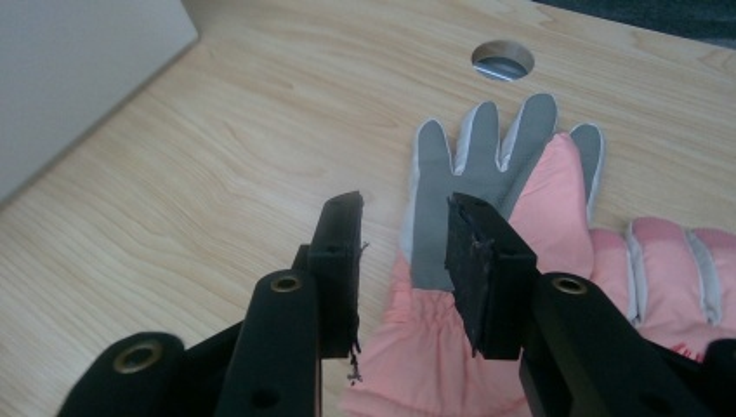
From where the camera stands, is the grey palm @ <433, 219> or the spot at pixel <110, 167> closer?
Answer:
grey palm @ <433, 219>
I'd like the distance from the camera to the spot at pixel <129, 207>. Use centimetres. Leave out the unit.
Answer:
26.8
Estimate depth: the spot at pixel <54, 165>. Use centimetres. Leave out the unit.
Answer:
29.4
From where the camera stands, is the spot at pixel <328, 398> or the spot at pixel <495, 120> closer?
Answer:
spot at pixel <328, 398>
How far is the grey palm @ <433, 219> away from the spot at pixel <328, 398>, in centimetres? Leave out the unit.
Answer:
10.9
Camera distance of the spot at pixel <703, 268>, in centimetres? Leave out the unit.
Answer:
17.4
